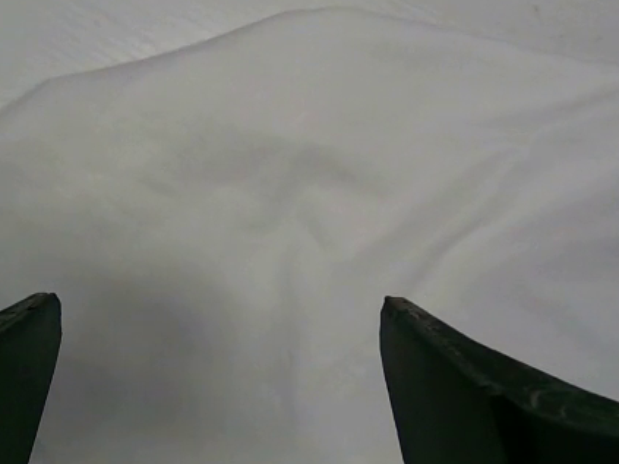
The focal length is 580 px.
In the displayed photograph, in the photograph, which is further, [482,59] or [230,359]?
[482,59]

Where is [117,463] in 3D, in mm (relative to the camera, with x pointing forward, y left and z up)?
(256, 89, -108)

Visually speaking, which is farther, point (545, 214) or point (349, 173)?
point (545, 214)

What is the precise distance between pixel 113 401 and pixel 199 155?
0.120 metres

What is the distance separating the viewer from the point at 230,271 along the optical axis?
266 millimetres

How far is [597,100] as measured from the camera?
0.312 meters

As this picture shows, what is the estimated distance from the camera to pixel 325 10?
27.3 cm

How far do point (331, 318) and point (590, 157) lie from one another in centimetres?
15.8

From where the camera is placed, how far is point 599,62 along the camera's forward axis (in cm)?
31.2

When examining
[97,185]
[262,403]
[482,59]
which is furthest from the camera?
[482,59]

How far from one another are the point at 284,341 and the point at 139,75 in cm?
14.0

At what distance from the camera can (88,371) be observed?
251 mm

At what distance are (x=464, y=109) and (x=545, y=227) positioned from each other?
0.074 meters

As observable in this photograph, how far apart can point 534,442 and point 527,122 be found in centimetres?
25.6

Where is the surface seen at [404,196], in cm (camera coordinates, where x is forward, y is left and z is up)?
(28.7, -4.5, 1.7)

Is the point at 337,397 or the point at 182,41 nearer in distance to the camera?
the point at 182,41

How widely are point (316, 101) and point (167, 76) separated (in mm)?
70

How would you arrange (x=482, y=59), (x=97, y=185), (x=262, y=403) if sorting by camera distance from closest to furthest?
(x=97, y=185) < (x=262, y=403) < (x=482, y=59)

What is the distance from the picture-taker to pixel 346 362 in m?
0.283

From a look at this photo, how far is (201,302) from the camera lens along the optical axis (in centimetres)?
26.3

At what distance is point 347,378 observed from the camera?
0.284 m

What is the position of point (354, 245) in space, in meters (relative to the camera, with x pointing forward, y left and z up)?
(0.282, -0.021, -0.006)

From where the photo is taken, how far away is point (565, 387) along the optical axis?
9.0 centimetres
